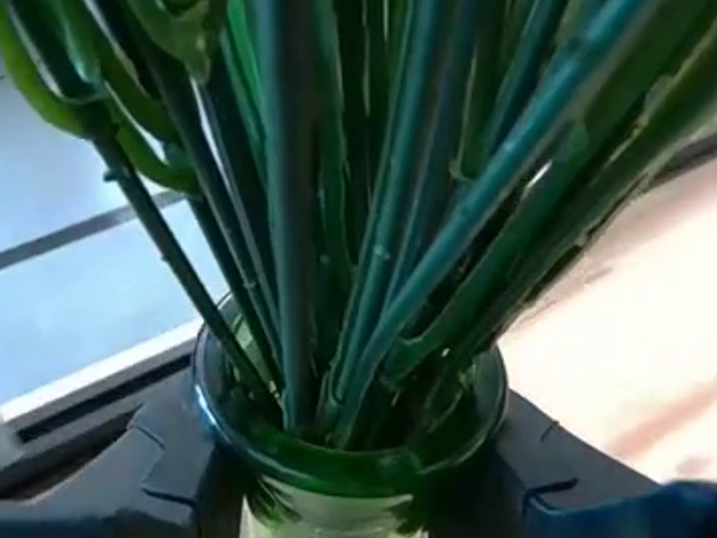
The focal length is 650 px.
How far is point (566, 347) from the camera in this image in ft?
0.889

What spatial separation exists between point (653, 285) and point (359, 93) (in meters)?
0.270

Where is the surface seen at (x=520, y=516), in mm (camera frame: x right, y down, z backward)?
(16, 26, -70)

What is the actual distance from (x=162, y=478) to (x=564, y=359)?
227mm

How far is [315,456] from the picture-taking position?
0.074 metres

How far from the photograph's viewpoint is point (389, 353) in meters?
0.071

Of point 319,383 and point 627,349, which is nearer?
point 319,383

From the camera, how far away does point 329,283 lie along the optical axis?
6.9 cm

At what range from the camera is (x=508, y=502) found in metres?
0.073

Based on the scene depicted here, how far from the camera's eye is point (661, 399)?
9.97 inches

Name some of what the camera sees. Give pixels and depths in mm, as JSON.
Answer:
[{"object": "stems", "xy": [425, 160], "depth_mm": 59}]

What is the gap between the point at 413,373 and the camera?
0.075 metres

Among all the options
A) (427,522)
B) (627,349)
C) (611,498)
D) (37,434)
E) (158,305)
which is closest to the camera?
(611,498)

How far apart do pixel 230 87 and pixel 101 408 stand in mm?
196

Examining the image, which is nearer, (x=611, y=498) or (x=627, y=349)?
(x=611, y=498)

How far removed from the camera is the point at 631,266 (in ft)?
1.008

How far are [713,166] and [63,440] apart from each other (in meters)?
0.345

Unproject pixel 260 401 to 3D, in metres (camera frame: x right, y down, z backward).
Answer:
(-0.012, 0.016, -0.078)
